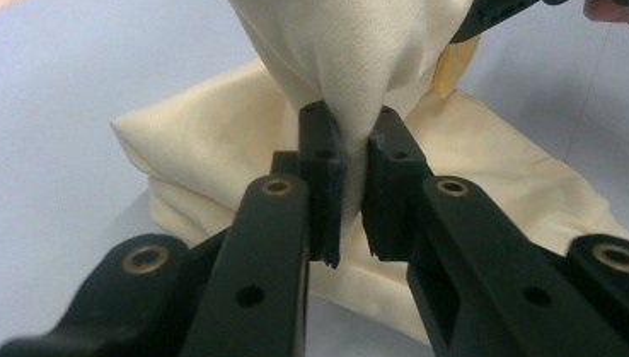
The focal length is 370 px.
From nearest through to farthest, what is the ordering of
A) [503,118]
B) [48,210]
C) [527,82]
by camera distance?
[48,210] → [503,118] → [527,82]

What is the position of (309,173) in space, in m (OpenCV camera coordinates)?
(-0.001, -0.001, 0.082)

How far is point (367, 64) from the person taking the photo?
0.086 meters

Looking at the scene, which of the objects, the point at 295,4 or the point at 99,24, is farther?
the point at 99,24

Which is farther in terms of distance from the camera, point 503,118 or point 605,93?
point 605,93

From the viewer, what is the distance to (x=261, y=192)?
0.076m

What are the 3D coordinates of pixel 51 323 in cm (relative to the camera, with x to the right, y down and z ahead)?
(-9.6, 5.3, 13.7)

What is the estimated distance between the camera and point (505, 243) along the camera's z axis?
0.196 ft

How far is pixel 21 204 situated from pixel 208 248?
0.425ft

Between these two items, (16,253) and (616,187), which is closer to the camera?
(16,253)

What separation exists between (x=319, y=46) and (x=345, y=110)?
1.7 cm

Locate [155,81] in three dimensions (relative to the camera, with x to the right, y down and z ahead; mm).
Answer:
(-84, -52, 195)

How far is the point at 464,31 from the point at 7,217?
0.659 feet

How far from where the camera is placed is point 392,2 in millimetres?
83

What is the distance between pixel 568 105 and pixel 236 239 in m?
0.271

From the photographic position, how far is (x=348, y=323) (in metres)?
0.157

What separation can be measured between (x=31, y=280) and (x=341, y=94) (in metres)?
0.139

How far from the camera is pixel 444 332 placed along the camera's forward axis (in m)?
0.069

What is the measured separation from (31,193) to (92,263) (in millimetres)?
42

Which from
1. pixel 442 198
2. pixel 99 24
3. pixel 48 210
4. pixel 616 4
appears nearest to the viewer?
pixel 442 198

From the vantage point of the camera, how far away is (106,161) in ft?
0.556

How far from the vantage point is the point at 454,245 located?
6.1 cm

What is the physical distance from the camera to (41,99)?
0.582ft
